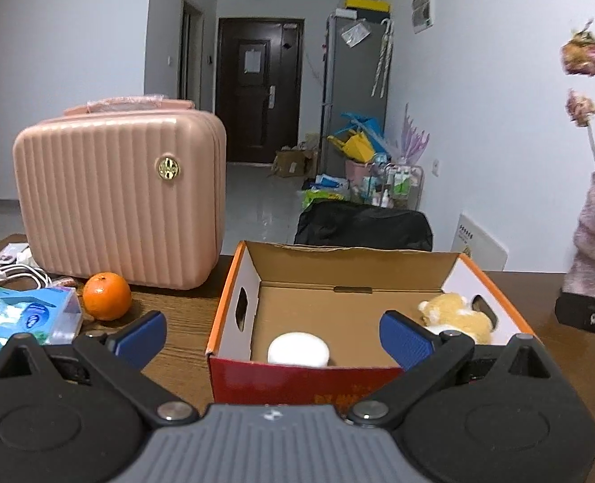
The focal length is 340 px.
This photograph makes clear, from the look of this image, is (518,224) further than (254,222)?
No

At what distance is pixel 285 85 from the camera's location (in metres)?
4.17

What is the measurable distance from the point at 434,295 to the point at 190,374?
1.181 feet

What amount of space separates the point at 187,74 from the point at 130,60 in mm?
1322

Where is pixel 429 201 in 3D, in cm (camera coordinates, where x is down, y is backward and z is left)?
(-22.2, -179.6, -75.0)

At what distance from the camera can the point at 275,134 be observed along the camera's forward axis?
14.676 feet

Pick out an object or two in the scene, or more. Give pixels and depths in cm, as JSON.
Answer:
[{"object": "yellow-and-white plush toy", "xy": [457, 318], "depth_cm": 33.8}, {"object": "open cardboard box", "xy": [348, 254], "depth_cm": 45.4}, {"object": "blue tissue pack", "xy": [19, 324], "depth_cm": 24.7}, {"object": "pink hard case", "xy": [119, 196], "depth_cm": 36.0}]

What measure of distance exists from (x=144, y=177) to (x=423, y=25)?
2.11 m

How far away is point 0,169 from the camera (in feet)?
7.60

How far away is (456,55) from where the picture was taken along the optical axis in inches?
53.65

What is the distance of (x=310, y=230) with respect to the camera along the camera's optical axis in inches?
47.10

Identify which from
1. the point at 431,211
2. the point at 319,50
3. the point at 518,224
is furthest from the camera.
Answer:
the point at 319,50

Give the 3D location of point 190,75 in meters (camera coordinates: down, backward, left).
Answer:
(-1.894, -3.343, 1.191)

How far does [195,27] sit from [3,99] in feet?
7.51

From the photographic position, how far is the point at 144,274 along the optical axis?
1.330ft

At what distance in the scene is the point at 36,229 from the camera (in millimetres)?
371

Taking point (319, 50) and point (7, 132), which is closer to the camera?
point (7, 132)

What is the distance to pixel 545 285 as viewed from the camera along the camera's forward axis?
0.52 m
